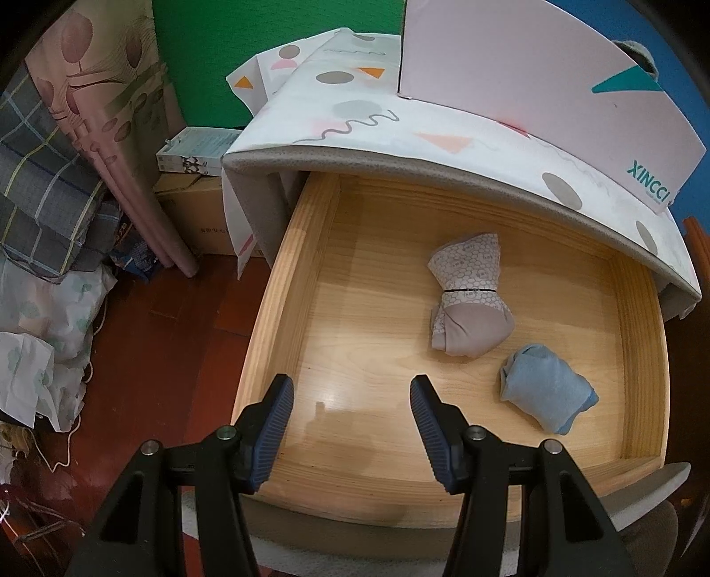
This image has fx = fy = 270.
Query: Identify whichever of the light blue roll at column 546, row 391 and the surface at column 372, row 275 lies farther from the camera.
Result: the surface at column 372, row 275
Query: Q: distance between the pulled-out wooden drawer at column 284, row 284 and the surface at column 506, row 375 in m?
Result: roughly 0.184 meters
Query: Camera distance of the pulled-out wooden drawer at column 284, row 284 in m?
Result: roughly 0.160 meters
Query: Distance from the surface at column 440, row 138 to the light blue roll at column 546, row 391 in m?
Result: roughly 0.189 meters
Query: Between the surface at column 275, row 336 and the surface at column 447, row 304, which is nearer the lens?
Result: the surface at column 275, row 336
Query: what depth is the surface at column 390, row 314 at
I need it in m.
Result: roughly 0.228 meters
